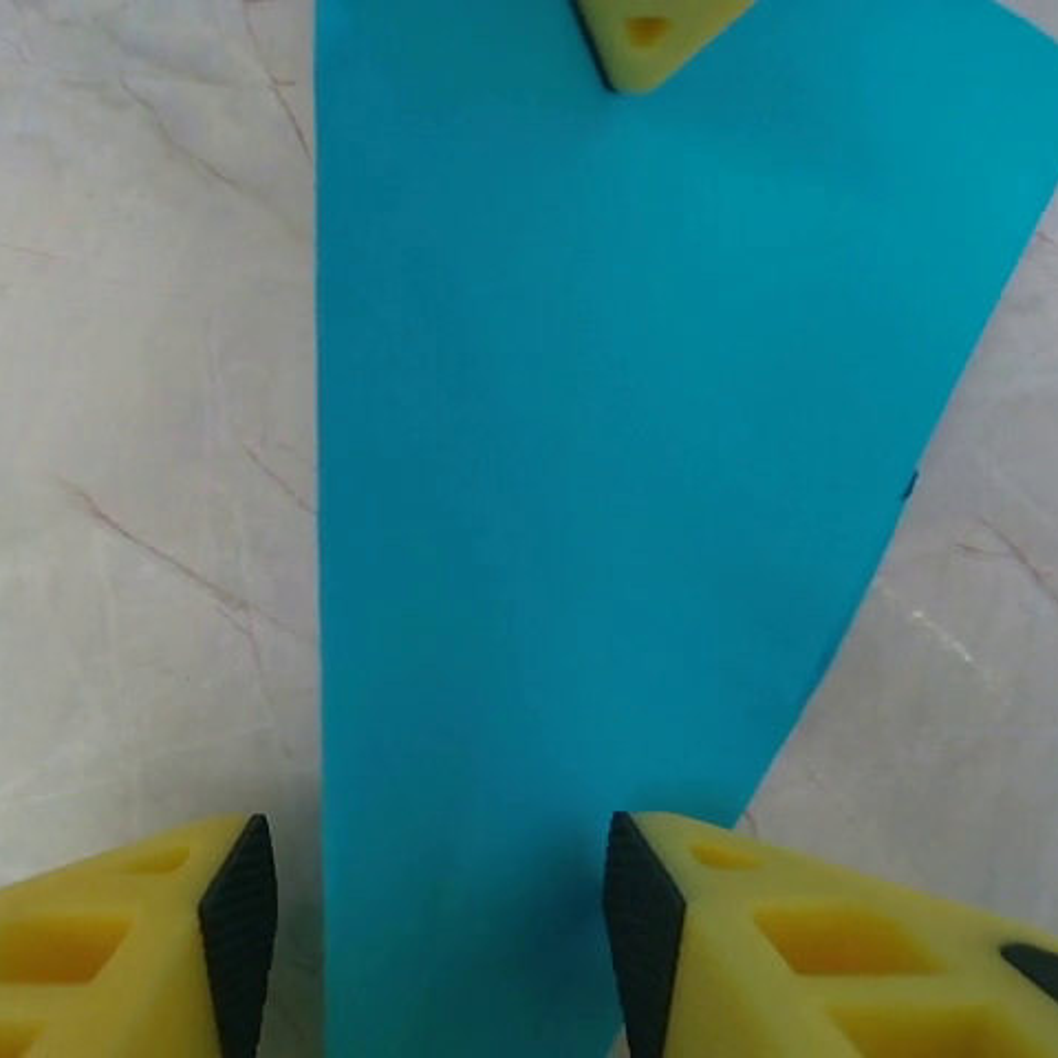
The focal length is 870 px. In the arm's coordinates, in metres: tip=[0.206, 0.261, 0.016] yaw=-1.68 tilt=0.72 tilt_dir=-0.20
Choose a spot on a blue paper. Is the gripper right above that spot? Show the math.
Blue paper: at (644, 342)
Where the gripper would land: (433, 851)
Gap right in the image ~ 0.028 m
Gap up in the image ~ 0.064 m
Image right, in the arm's axes = (cos(yaw), sin(yaw)) = (cos(-1.68), sin(-1.68)) = (-0.109, -0.994)
Image up, in the arm's axes = (-sin(yaw), cos(yaw)) = (0.994, -0.109)
Move = gap right * image right + gap up * image up = 0.028 * (-0.109, -0.994) + 0.064 * (0.994, -0.109) = (0.061, -0.035) m
Goal = tip + move = (0.206, 0.261) + (0.061, -0.035) = (0.267, 0.226) m
Length of the move = sqrt(0.061**2 + (-0.035)**2) = 0.070 m
Lined up (within 0.02 m)? 0.070 >= 0.02, so no
